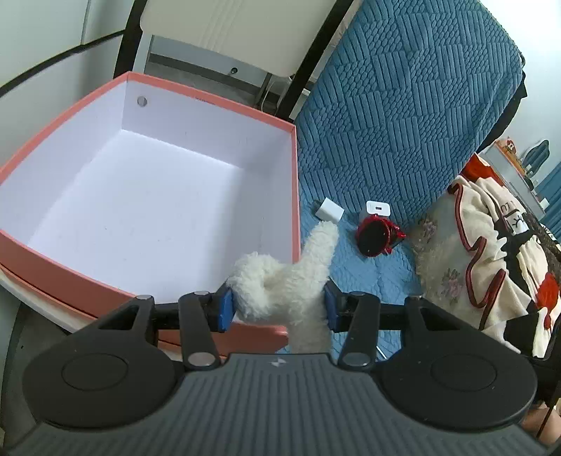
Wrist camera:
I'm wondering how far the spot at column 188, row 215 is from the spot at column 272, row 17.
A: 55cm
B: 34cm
B
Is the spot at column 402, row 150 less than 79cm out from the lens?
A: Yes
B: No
A
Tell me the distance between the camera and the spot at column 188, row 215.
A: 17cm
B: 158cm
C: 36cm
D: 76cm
C
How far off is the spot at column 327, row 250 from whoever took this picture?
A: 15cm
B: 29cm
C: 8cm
A
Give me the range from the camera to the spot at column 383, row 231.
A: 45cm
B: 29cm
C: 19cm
A
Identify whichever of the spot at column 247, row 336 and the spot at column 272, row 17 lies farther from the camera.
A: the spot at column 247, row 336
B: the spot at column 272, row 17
B
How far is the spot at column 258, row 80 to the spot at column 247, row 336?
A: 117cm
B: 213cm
B
